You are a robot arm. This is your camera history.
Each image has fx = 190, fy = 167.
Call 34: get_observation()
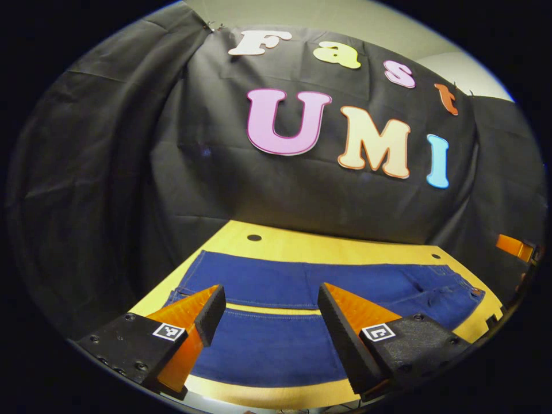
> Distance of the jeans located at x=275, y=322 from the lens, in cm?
~26.1 cm
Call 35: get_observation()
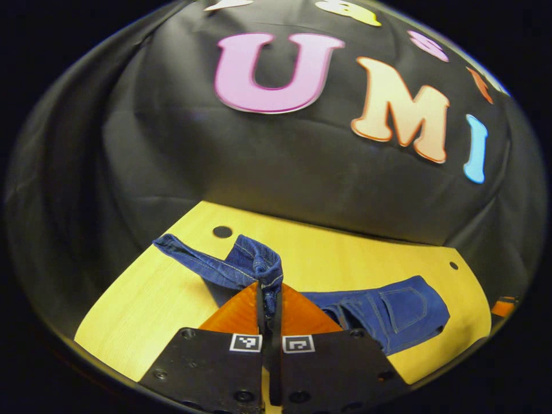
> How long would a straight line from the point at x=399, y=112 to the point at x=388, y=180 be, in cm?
~21.0 cm
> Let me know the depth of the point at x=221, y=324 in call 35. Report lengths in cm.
~7.4 cm
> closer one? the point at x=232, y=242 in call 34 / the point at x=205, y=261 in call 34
the point at x=205, y=261 in call 34
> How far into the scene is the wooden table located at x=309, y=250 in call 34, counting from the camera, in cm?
~57.4 cm
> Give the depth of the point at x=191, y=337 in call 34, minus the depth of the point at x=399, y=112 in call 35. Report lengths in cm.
-24.3 cm
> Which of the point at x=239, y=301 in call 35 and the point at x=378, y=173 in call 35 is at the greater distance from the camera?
the point at x=378, y=173 in call 35
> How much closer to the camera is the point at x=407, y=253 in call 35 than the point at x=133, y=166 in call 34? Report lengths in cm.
13.3 cm
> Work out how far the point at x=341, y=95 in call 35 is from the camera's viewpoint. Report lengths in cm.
~31.5 cm
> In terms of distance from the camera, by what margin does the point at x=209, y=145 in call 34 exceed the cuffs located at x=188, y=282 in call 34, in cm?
~34.0 cm
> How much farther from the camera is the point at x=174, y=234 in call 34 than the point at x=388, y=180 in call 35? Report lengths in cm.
31.7 cm
